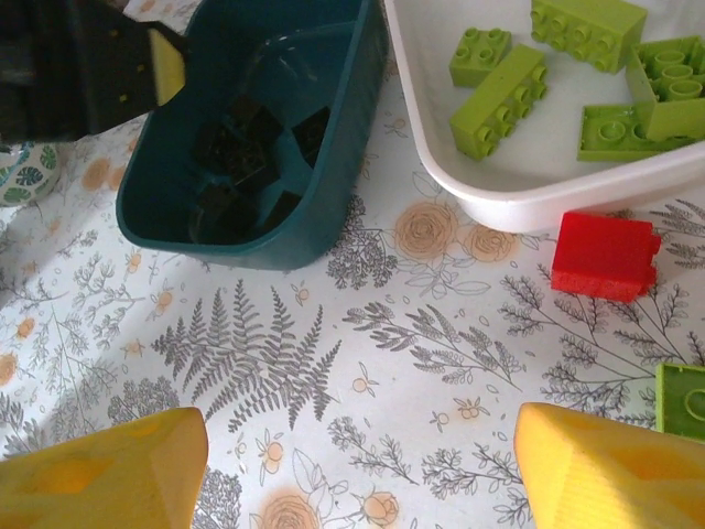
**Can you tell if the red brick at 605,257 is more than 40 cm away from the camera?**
No

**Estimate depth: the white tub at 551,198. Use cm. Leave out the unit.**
18.6

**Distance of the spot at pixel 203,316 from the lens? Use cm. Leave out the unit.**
31.9

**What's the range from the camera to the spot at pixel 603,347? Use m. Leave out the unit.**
0.214

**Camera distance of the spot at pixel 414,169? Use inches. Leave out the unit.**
11.5

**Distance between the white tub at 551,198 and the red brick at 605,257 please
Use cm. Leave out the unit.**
4.3

